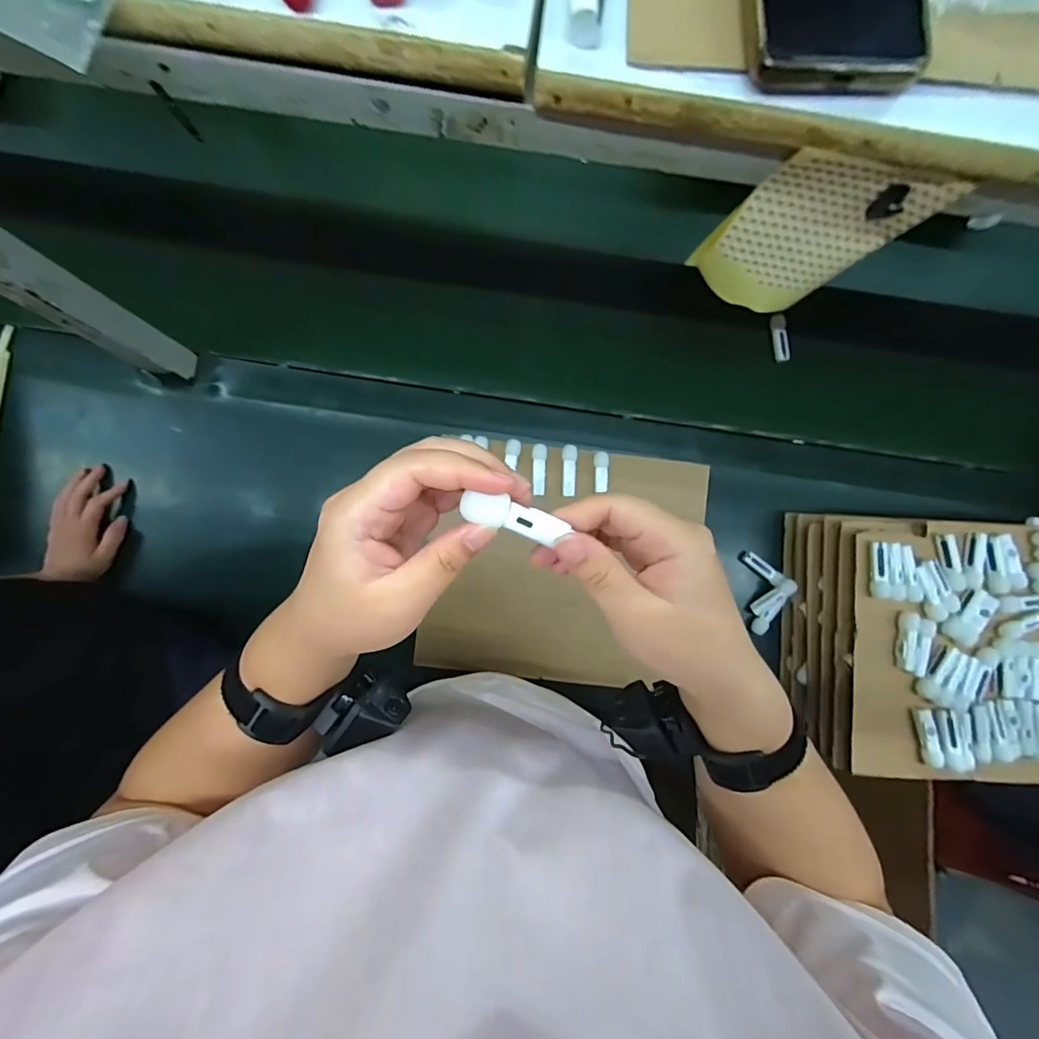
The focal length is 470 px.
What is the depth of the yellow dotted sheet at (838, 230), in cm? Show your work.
Endpoints: (687, 264), (973, 184)
Physical size: about 18.2 cm
Apparent size = sqrt((973 - 687)^2 + (264 - 184)^2) = 297 px
Depth = focal length * physical size / apparent size = 470 * 18.2 / 297 = 28.8 cm
